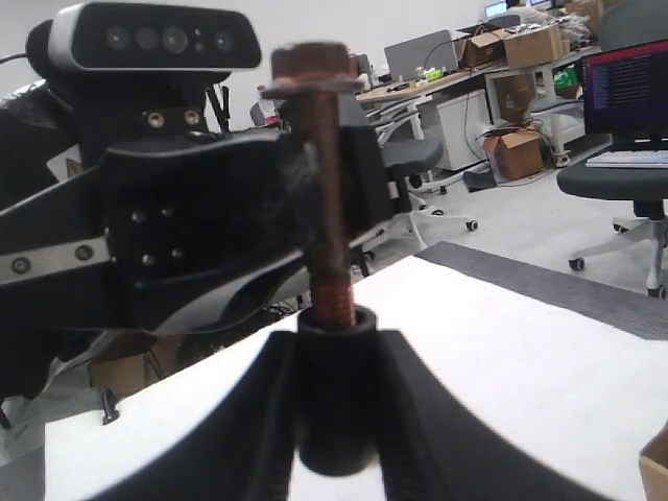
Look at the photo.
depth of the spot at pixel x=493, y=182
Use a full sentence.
In camera coordinates, the spot at pixel x=493, y=182 has a depth of 11.7 feet.
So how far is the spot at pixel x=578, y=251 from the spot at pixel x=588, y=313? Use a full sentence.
The direct distance between the spot at pixel x=578, y=251 and the spot at pixel x=588, y=313 works out to 5.8 feet.
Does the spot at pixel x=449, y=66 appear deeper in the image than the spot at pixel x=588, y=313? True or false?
true
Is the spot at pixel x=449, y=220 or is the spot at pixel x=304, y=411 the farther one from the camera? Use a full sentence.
Seen from the camera, of the spot at pixel x=449, y=220 and the spot at pixel x=304, y=411 the further one is the spot at pixel x=449, y=220.
